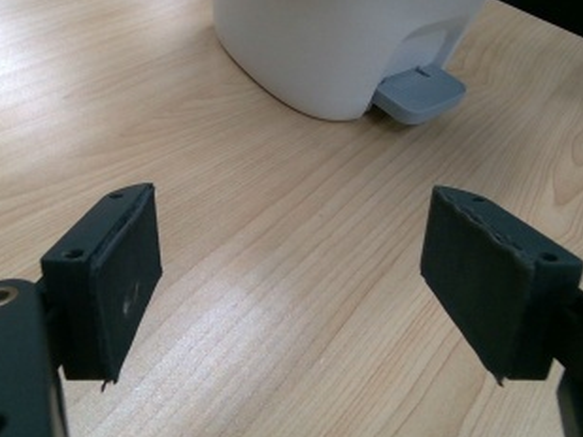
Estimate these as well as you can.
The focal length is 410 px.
Query: which is deeper the surface at (304,228) or the surface at (163,368)
Reply in plain English.
Result: Probably the surface at (304,228).
Query: Please report the distance between the lens and the surface at (434,51). I need it in cm. Round it. Reply in plain English.
Result: 31 centimeters from the camera.
Query: Determine whether the surface at (70,16) is located at a distance greater than 51 centimeters from the camera.
Result: nope
Query: Which one's nearer, the surface at (312,360) or the surface at (366,19)? Reply in plain English.
Result: The surface at (312,360) is closer to the camera.
Query: What's the length of the vector from the surface at (312,360) to the surface at (434,51)? I need it in cm. Round it. Reply in plain English.
Result: I'd say 24 centimeters.
